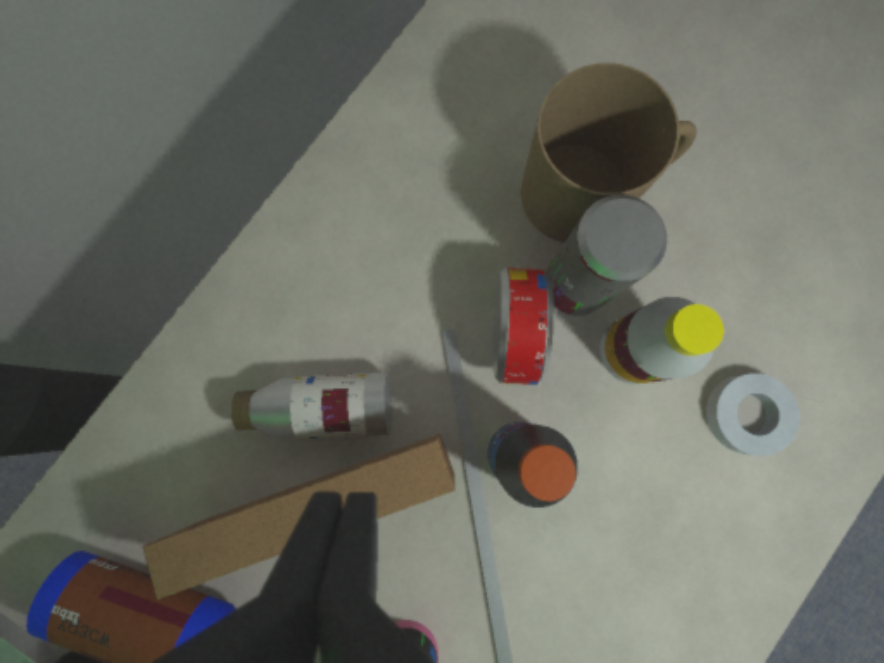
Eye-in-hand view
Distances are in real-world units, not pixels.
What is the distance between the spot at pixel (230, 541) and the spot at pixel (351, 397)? 0.12 meters
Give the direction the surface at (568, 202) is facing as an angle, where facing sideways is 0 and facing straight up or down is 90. 1°
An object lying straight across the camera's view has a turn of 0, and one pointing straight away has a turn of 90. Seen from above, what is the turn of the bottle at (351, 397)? 3°
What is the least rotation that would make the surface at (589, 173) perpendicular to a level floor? 90°
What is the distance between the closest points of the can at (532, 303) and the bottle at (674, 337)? 0.05 meters
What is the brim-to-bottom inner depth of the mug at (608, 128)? 0.11 meters
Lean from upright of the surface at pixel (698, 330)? 90°
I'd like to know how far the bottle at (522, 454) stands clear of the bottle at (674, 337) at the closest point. 0.07 meters
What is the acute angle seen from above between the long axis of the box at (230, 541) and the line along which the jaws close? 20°
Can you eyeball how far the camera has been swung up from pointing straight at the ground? 8°
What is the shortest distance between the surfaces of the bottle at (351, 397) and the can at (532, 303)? 0.08 meters
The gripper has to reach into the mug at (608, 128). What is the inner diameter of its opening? 0.09 meters
